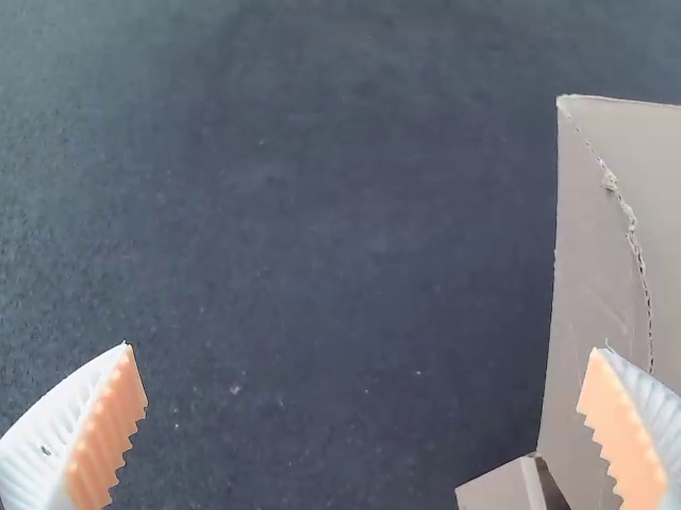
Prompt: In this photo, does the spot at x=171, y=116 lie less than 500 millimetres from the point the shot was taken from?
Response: yes

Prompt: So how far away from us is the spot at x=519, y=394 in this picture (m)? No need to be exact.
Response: 0.30 metres

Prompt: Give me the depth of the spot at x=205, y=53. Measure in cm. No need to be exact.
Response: 40 centimetres

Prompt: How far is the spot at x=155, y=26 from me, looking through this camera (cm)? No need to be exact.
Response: 41 centimetres

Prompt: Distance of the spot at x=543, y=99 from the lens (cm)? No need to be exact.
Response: 43 centimetres

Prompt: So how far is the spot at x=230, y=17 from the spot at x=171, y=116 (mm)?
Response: 122 millimetres

